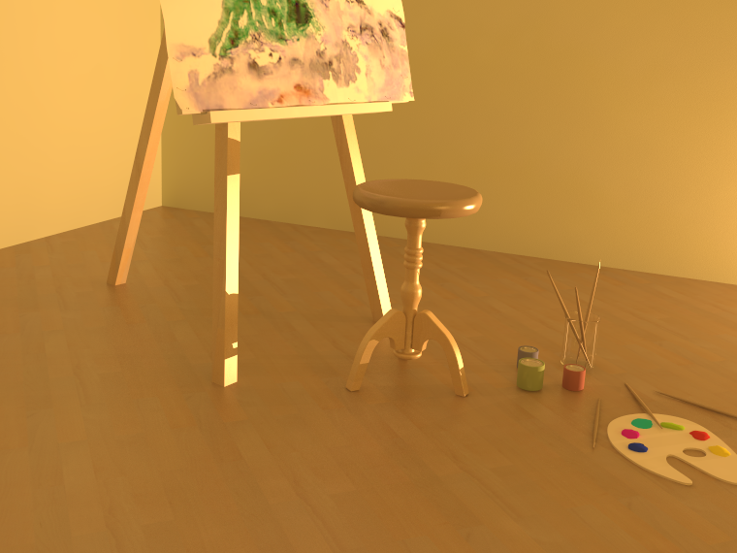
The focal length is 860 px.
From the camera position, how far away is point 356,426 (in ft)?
7.08

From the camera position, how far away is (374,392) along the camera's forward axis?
2.37 metres

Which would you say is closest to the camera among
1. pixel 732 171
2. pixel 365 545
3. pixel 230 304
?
pixel 365 545

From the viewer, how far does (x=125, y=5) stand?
413 cm

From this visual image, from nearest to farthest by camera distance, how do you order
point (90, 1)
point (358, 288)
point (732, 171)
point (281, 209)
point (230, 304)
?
point (230, 304) → point (358, 288) → point (732, 171) → point (90, 1) → point (281, 209)

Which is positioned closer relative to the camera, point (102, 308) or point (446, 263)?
point (102, 308)

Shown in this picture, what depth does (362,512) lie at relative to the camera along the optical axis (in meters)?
1.77

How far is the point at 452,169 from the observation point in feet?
13.1

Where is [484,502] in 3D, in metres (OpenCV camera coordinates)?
(0.24, 0.47, 1.84)

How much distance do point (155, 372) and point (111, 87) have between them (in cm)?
217

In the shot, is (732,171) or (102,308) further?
(732,171)

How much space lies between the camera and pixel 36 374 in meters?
2.36

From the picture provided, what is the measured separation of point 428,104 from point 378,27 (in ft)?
3.99

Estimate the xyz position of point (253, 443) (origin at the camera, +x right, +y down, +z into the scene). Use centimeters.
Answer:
(-27, 39, 204)

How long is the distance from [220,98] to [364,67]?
2.11ft

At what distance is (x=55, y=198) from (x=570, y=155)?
91.6 inches

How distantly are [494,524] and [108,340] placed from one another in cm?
141

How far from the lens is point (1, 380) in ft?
7.57

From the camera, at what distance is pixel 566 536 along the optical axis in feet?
5.68

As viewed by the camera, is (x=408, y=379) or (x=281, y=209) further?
(x=281, y=209)

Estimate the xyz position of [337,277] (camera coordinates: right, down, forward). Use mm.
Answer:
(-123, 5, 3451)

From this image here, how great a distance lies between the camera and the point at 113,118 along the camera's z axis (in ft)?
13.7

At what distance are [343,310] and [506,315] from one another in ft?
1.91
